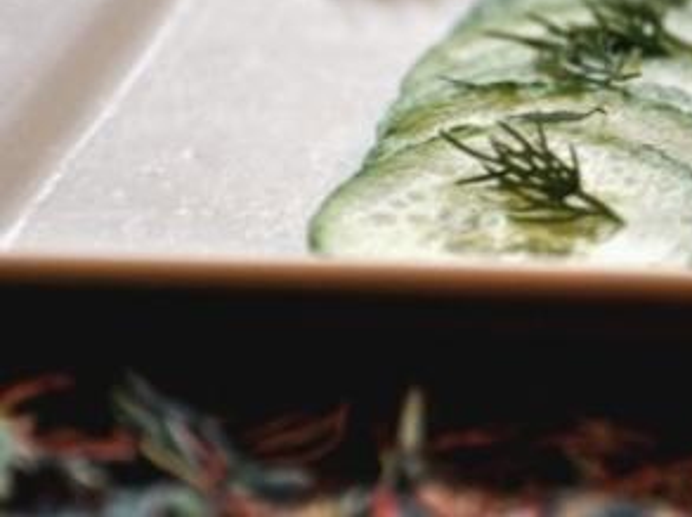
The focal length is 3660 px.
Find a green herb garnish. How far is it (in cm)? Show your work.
Pixel: (601, 36)
Opposite edges: (490, 34), (664, 22)
Apparent size = √((664 − 490)² + (34 − 22)²) = 174 px
Actual size ≈ 2.2 cm
Depth = focal length × actual size / apparent size = 3660 × 2.2 / 174 = 46.3 cm
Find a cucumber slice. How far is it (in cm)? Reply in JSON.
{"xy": [485, 220], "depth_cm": 42.0}
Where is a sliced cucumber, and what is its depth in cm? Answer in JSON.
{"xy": [667, 29], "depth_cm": 46.7}
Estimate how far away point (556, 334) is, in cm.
40.0
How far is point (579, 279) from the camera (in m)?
0.392
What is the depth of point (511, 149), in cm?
42.5
